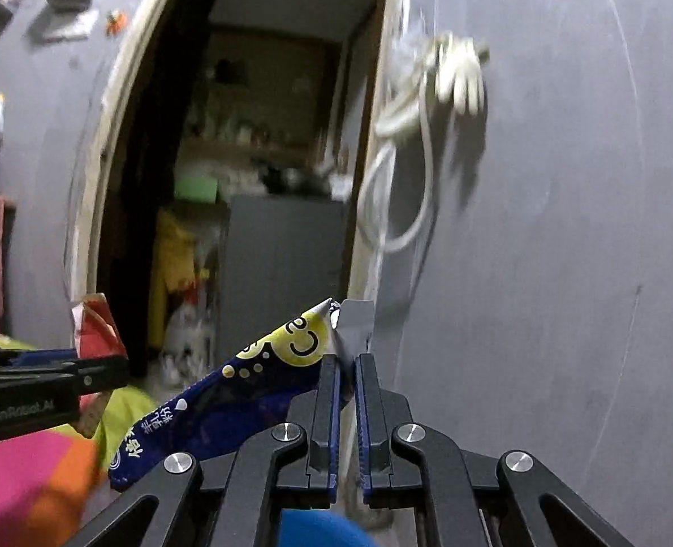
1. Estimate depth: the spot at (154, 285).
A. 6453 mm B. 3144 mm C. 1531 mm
C
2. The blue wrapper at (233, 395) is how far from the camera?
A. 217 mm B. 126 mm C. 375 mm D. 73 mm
B
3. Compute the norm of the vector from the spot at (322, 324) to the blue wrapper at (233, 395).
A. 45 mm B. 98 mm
A
